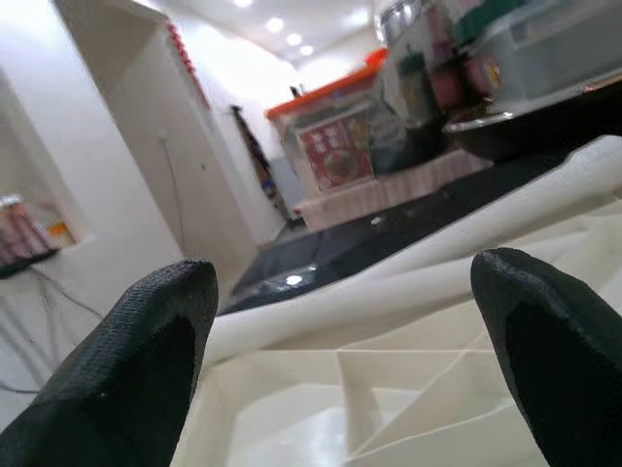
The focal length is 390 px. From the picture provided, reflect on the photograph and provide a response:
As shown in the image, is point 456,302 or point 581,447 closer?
point 581,447

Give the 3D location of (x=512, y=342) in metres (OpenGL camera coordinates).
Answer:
(0.041, -0.023, -0.082)

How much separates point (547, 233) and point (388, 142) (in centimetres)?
75.1

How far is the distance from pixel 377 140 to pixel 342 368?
2.778 ft

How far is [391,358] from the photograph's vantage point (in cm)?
24.5

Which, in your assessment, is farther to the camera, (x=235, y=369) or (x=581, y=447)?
(x=235, y=369)

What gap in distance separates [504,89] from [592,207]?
51.0 cm

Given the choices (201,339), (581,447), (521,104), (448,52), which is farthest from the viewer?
(448,52)

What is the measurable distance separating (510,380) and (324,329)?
0.195 m

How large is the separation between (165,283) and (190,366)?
1.8 cm

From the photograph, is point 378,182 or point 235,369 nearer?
point 235,369

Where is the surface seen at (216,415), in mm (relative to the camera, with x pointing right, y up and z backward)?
(-63, -120, -256)

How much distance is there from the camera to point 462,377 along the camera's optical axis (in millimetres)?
208

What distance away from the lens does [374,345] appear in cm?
26.3

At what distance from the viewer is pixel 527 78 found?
623 mm

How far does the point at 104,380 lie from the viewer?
57 millimetres

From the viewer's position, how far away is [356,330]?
0.269 metres

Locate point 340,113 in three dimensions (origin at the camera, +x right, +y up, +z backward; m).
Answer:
(0.072, 0.310, -1.041)

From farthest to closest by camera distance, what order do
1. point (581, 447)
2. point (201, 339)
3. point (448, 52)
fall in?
point (448, 52), point (201, 339), point (581, 447)

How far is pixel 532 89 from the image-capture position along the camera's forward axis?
0.621 meters

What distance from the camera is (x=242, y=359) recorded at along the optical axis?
0.277 meters

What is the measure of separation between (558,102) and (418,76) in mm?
487

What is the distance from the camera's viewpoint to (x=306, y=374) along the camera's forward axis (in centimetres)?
26.1
